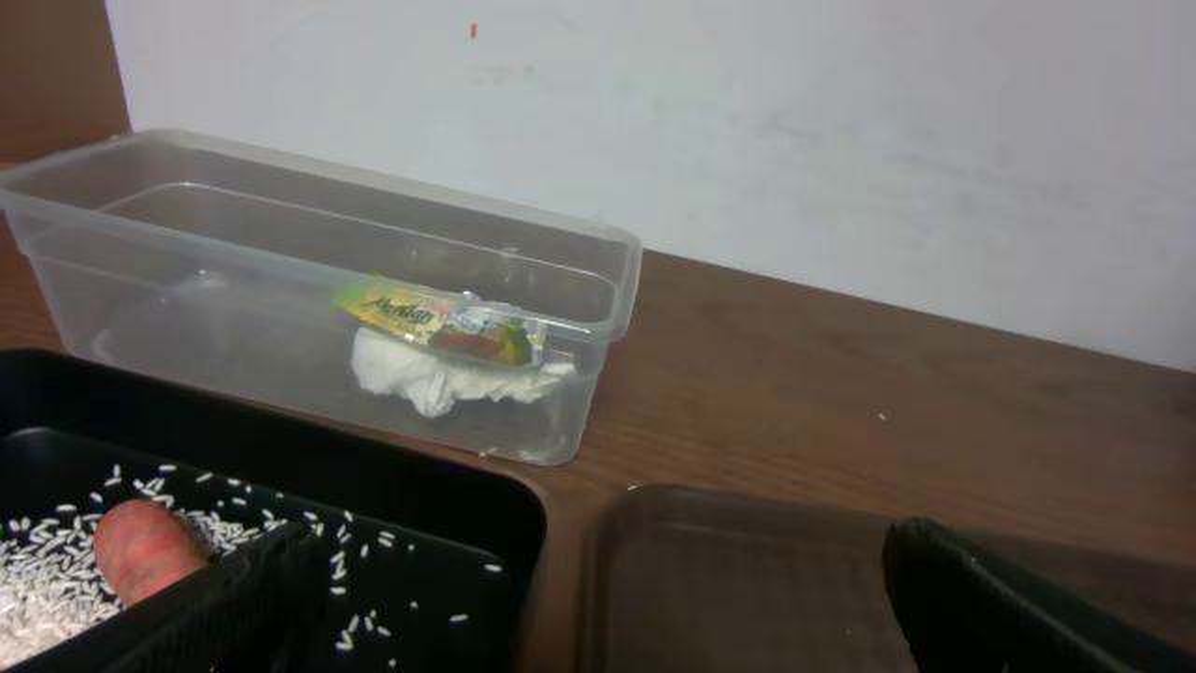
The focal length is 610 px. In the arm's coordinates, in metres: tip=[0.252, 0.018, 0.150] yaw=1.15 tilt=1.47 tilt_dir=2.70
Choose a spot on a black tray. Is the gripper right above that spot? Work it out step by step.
Black tray: pixel (94, 417)
Where the gripper would land: below the picture
Offset right in the picture ~ -0.211 m
Offset up in the picture ~ 0.156 m
Picture right, in the arm's axes = (cos(yaw), sin(yaw)) = (cos(1.15), sin(1.15)) = (0.408, 0.913)
Picture up, in the arm's axes = (-sin(yaw), cos(yaw)) = (-0.913, 0.408)
Move = offset right * picture right + offset up * picture up = -0.211 * (0.408, 0.913) + 0.156 * (-0.913, 0.408) = (-0.229, -0.129) m
Target = tip + move = (0.252, 0.018) + (-0.229, -0.129) = (0.023, -0.111) m
Distance to move = sqrt((-0.229)**2 + (-0.129)**2) = 0.263 m
Lined up (within 0.02 m)? 0.263 >= 0.02, so no
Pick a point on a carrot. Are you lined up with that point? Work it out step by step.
Carrot: pixel (146, 548)
Where the gripper would land: below the picture
Offset right in the picture ~ -0.139 m
Offset up in the picture ~ 0.081 m
Picture right, in the arm's axes = (cos(yaw), sin(yaw)) = (cos(1.15), sin(1.15)) = (0.408, 0.913)
Picture up, in the arm's axes = (-sin(yaw), cos(yaw)) = (-0.913, 0.408)
Move = offset right * picture right + offset up * picture up = -0.139 * (0.408, 0.913) + 0.081 * (-0.913, 0.408) = (-0.131, -0.094) m
Target = tip + move = (0.252, 0.018) + (-0.131, -0.094) = (0.121, -0.076) m
Distance to move = sqrt((-0.131)**2 + (-0.094)**2) = 0.161 m
Lined up (within 0.02 m)? 0.161 >= 0.02, so no
